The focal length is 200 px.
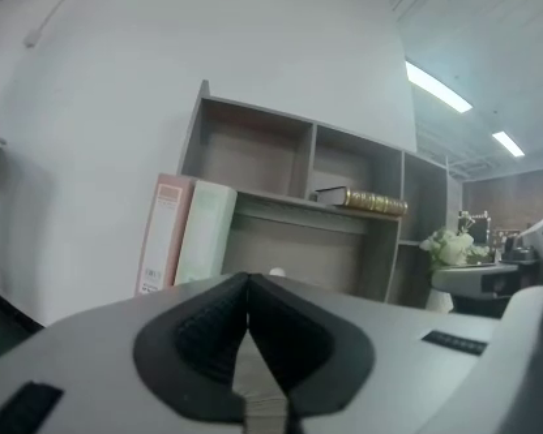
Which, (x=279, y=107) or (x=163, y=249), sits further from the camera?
(x=279, y=107)

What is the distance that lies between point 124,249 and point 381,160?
874 millimetres

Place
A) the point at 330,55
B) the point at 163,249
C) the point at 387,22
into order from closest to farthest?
the point at 163,249
the point at 330,55
the point at 387,22

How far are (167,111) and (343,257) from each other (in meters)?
0.743

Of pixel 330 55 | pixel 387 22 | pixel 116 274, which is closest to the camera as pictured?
pixel 116 274

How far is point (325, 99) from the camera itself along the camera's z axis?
629mm

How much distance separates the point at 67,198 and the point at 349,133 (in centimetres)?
89.6

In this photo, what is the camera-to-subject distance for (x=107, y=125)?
0.460m

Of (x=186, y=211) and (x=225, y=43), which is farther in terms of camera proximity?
(x=225, y=43)

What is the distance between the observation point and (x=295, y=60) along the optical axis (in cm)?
59.7

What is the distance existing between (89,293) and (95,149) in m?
0.478

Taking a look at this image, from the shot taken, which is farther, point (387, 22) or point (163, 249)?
point (387, 22)

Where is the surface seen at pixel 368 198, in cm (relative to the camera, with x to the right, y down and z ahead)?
(24.0, -4.0, 47.1)

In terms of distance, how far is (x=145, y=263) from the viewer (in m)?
0.288

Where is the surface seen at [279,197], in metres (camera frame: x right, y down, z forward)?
(0.020, -0.045, 0.458)

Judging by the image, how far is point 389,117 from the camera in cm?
70.0

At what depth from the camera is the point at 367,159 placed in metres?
0.655

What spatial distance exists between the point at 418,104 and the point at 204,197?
3.414 meters

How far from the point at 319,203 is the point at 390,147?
0.994ft

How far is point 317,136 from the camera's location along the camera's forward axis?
21.41 inches

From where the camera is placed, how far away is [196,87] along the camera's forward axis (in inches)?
20.54

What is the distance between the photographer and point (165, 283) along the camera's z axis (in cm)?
29.3

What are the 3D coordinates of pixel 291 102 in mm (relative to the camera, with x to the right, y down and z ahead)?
(78, -385, 599)
